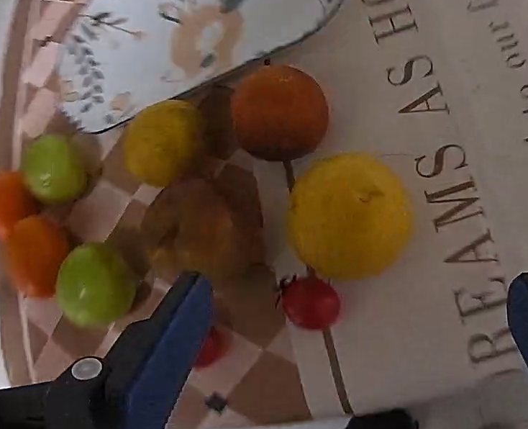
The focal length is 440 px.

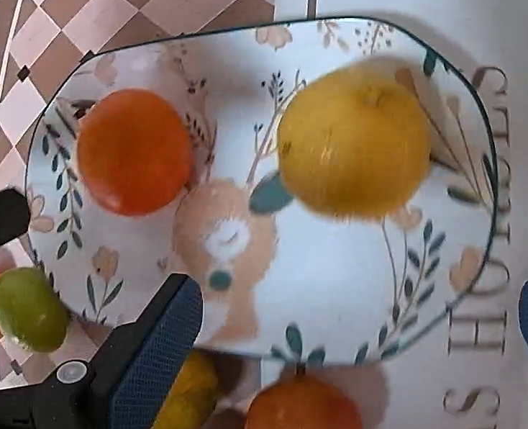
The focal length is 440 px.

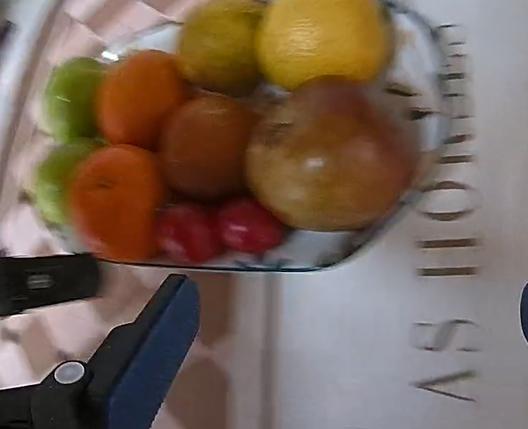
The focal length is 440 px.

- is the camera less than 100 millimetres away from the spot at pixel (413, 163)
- nope
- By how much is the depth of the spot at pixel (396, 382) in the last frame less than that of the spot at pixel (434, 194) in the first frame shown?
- 44 millimetres
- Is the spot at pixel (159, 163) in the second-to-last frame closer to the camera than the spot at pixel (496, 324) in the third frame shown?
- nope
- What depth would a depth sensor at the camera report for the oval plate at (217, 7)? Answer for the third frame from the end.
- ~309 millimetres
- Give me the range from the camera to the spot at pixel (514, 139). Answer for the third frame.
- ~185 millimetres
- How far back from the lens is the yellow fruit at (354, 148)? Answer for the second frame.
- ~152 millimetres
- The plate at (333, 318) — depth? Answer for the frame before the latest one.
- ~204 millimetres
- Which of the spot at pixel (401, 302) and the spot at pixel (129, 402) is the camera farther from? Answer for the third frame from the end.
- the spot at pixel (401, 302)
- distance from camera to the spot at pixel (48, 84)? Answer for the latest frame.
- ~255 millimetres
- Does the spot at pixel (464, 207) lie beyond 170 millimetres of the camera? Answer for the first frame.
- yep
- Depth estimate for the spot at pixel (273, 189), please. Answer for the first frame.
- ~273 millimetres
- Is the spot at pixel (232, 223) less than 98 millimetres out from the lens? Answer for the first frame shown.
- nope
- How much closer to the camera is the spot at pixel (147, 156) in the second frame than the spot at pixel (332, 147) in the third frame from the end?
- 56 millimetres
